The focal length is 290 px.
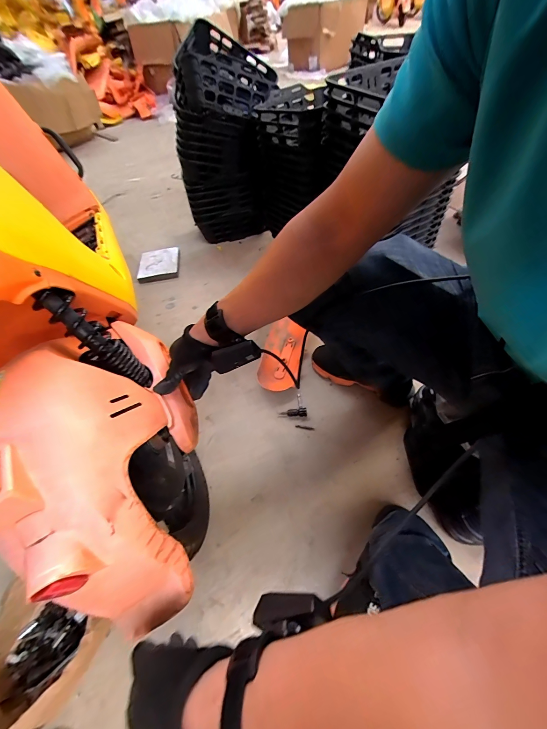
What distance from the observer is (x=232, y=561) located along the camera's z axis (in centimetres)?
57.2

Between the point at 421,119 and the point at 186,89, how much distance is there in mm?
1086

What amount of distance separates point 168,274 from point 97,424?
956mm

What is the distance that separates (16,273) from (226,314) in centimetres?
24.9

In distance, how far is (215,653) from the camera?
0.845ft

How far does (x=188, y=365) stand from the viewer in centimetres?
46.9

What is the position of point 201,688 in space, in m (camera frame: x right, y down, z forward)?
(-0.057, 0.254, 0.229)

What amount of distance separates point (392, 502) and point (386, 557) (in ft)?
0.727

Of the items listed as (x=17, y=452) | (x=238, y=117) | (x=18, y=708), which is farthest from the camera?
(x=238, y=117)

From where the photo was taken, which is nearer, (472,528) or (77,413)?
(77,413)

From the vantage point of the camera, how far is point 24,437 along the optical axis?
309 millimetres

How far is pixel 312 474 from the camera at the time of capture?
2.179ft

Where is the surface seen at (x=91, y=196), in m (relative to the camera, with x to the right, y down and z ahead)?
(-0.646, -0.596, 1.039)

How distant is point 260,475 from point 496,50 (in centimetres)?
68.3

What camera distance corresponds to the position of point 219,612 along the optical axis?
0.522 metres

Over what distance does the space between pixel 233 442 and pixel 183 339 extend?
1.152ft

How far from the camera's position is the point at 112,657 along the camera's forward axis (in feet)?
1.633

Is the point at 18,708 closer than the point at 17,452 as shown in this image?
No

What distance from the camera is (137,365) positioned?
0.479m

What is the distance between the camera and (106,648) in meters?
0.503

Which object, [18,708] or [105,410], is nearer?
[105,410]

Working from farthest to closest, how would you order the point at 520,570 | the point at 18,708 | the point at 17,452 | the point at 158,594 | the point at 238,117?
1. the point at 238,117
2. the point at 18,708
3. the point at 158,594
4. the point at 17,452
5. the point at 520,570

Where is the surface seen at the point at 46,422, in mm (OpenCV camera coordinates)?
(-253, 64, 327)
